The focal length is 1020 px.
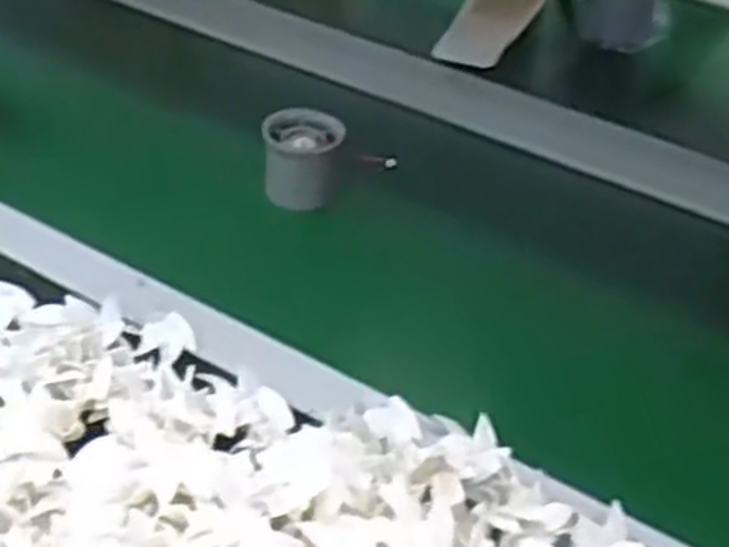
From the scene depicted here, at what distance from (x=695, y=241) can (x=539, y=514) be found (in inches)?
13.71

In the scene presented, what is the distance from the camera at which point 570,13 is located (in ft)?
3.19

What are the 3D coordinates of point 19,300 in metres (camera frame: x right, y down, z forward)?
(-0.205, 0.016, 0.592)

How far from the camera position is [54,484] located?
0.48 metres

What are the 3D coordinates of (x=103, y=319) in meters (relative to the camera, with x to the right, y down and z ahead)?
(-0.153, 0.027, 0.588)

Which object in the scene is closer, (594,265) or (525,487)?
(525,487)

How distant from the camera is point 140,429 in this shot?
1.624 ft

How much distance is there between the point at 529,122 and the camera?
33.38 inches

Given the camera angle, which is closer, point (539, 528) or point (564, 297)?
point (539, 528)

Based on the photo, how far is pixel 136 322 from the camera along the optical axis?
590 mm

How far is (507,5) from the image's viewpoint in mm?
973

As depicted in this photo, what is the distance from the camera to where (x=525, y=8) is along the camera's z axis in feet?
3.19

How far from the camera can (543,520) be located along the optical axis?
500mm

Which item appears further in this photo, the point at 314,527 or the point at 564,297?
the point at 564,297

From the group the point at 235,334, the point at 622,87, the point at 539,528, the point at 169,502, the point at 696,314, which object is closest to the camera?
the point at 169,502

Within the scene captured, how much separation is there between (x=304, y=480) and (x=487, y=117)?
46.8 cm

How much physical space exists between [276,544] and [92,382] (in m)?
0.14

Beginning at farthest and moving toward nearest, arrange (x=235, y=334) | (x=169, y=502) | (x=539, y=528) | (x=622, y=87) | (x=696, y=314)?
(x=622, y=87), (x=696, y=314), (x=235, y=334), (x=539, y=528), (x=169, y=502)

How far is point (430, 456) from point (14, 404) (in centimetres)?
21.7

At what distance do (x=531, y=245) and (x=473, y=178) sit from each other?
72 millimetres

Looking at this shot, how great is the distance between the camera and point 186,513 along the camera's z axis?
17.14 inches

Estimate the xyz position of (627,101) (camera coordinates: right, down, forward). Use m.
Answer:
(0.245, -0.162, 0.987)

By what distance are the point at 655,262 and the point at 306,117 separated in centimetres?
29.5
